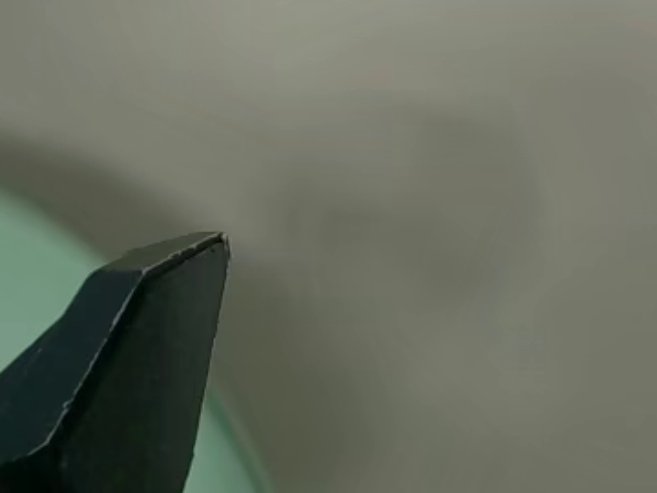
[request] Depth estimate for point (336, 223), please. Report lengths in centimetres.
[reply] 12.8cm
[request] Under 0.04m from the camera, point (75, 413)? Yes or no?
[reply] No
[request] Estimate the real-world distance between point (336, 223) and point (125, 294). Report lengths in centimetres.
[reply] 5.8cm
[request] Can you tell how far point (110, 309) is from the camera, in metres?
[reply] 0.073m
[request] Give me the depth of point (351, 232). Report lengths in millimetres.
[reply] 128mm
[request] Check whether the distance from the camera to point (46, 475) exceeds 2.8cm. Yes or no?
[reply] Yes
